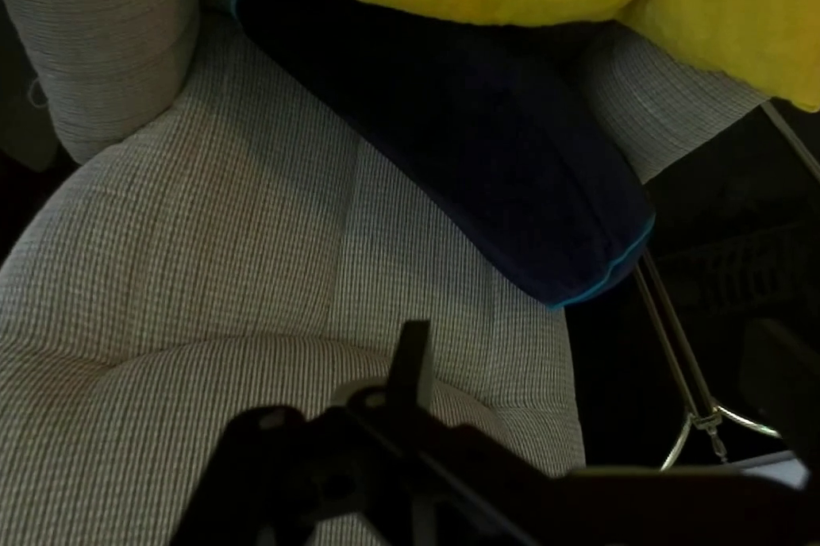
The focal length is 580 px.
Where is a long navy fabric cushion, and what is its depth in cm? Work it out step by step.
Position in the image: (465, 108)
Edge pixels: (399, 167), (519, 39)
Size in pixels = sqrt((519 - 399)**2 + (167 - 39)**2) = 175 px
Real size ~ 16.3 cm
Depth = focal length * real size / size in pixels = 580 * 16.3 / 175 = 54.0 cm
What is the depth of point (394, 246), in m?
0.61
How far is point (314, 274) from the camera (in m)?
0.57
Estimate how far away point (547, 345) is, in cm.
64.1
